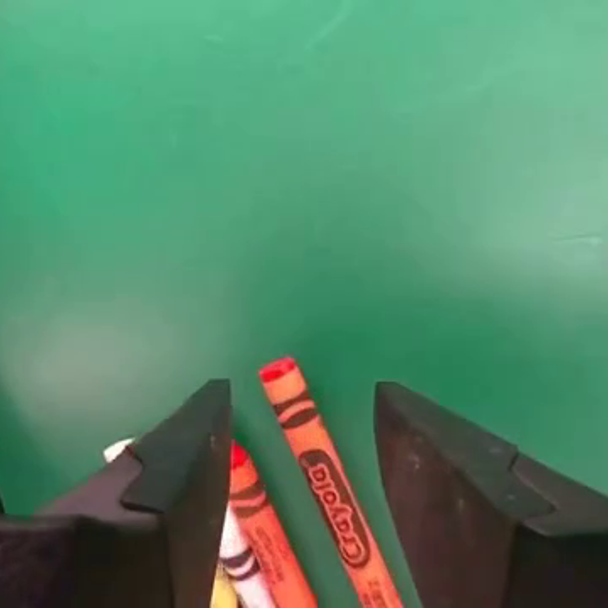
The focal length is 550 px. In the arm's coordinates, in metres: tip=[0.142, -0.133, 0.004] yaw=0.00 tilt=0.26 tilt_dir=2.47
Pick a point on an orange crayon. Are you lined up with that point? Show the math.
Orange crayon: at (313, 477)
Where the gripper would land: (308, 395)
Offset right in the picture ≈ 0.002 m
Offset up in the picture ≈ -0.017 m
Picture right, in the arm's axes = (cos(yaw), sin(yaw)) = (cos(0.00), sin(0.00)) = (1.000, 0.000)
Picture up, in the arm's axes = (-sin(yaw), cos(yaw)) = (0.000, 1.000)
Move = offset right · picture right + offset up · picture up = 0.002 · (1.000, 0.000) + (-0.017) · (0.000, 1.000) = (0.002, -0.017) m
Goal = tip + move = (0.142, -0.133) + (0.002, -0.017) = (0.144, -0.150) m
Distance to move = √(0.002² + (-0.017)²) = 0.017 m
Lined up (within 0.02 m)? 0.017 < 0.02, so yes
